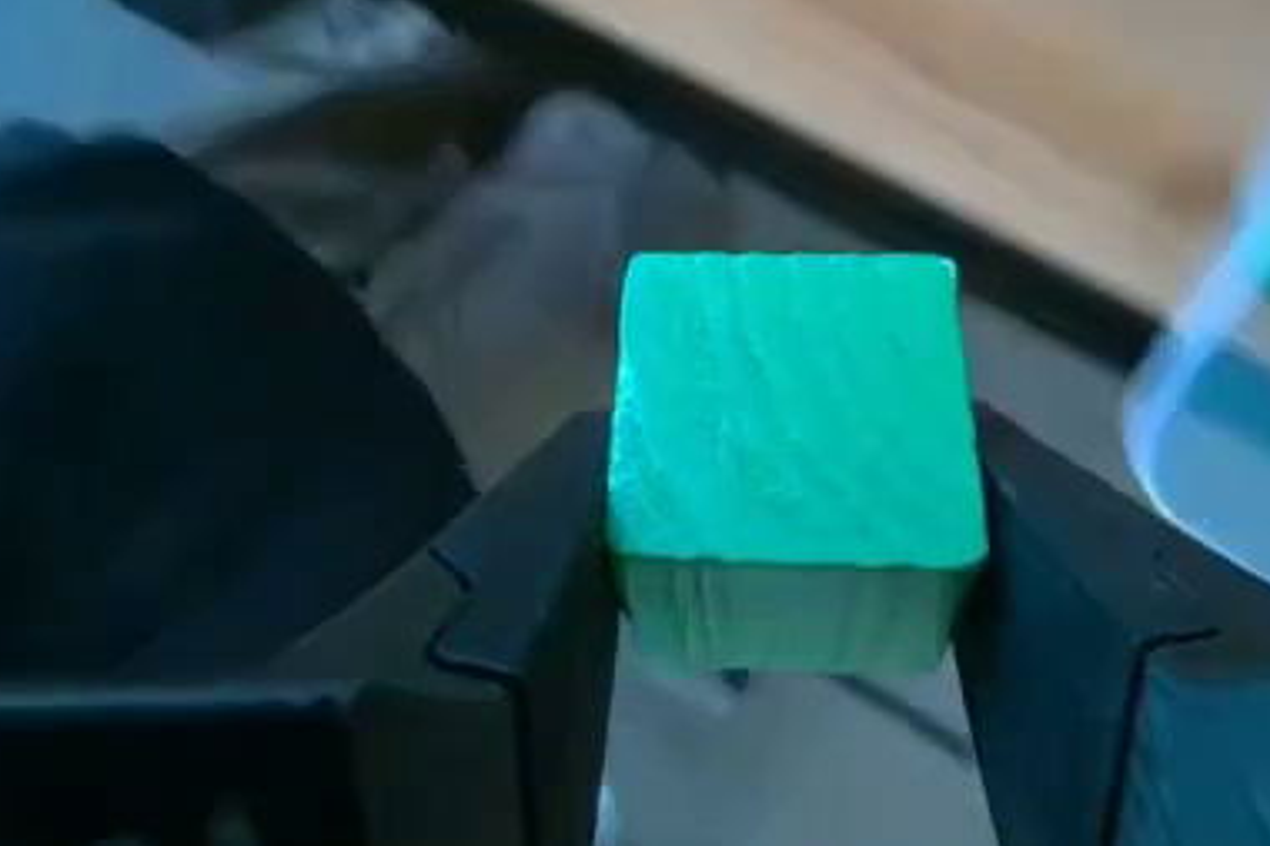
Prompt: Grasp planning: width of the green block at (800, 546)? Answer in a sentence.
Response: The width across the green block at (800, 546) works out to 3.0 centimetres.

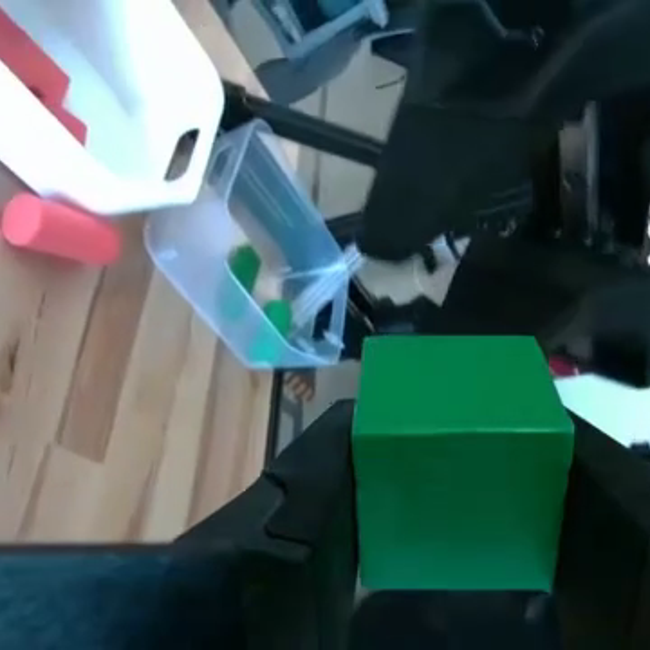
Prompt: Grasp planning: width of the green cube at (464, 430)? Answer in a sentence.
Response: The width across the green cube at (464, 430) works out to 3.0 centimetres.

